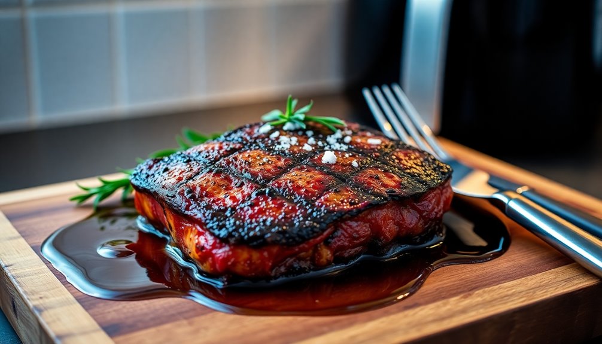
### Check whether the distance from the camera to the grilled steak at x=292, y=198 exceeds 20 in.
nope

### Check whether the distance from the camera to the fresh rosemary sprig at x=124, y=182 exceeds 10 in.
yep

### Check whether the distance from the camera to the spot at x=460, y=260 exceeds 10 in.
yep

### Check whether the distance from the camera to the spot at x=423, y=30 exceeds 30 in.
nope

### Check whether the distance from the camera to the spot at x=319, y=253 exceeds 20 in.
nope

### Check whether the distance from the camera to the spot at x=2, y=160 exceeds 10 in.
yep

